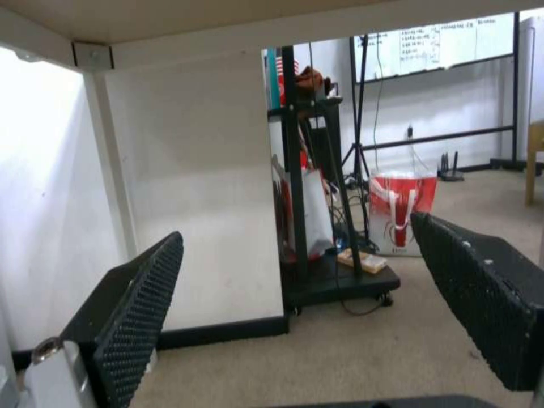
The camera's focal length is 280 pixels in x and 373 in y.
distant one of the spot at pixel (462, 186), the spot at pixel (178, 101)	spot at pixel (462, 186)
the spot at pixel (527, 349)-to-spot at pixel (497, 158) depth gap (centimetres)	282.4
additional distance the spot at pixel (137, 41) beyond the spot at pixel (100, 17) (centimetres)	14.4
